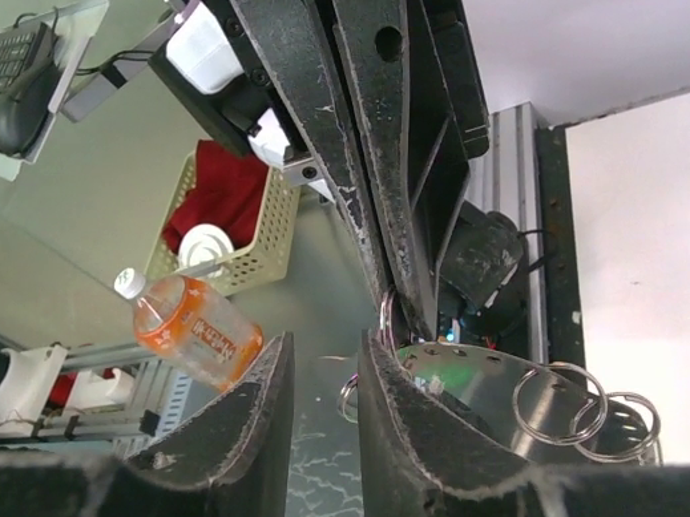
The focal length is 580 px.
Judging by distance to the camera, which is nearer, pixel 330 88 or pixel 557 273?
pixel 330 88

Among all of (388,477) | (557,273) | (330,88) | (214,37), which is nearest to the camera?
(388,477)

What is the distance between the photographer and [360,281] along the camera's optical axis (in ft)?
2.34

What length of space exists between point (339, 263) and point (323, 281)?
31mm

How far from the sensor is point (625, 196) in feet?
1.96

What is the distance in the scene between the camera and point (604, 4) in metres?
0.63

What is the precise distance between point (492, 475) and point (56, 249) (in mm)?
1648

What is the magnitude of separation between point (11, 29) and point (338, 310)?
0.52 m

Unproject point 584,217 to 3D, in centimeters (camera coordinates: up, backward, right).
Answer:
(4.2, -60.6, 25.0)

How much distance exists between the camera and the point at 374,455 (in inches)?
3.71

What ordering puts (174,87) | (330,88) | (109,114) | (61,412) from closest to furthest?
1. (330,88)
2. (174,87)
3. (61,412)
4. (109,114)

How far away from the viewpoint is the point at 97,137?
1.22 meters

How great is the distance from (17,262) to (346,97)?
1.68 meters

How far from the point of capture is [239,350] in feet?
2.25

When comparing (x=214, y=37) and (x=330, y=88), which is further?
(x=214, y=37)

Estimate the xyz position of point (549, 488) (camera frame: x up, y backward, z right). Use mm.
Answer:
(-13, -32, 12)

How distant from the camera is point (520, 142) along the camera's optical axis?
2.346 feet

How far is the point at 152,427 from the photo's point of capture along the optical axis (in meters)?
0.74

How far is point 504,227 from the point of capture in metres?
0.47

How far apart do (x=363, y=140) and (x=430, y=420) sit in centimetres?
9.1

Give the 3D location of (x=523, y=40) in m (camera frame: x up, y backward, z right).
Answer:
(0.253, -0.679, 0.207)

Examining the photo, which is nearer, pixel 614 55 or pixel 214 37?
pixel 214 37

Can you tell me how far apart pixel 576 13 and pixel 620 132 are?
138 millimetres
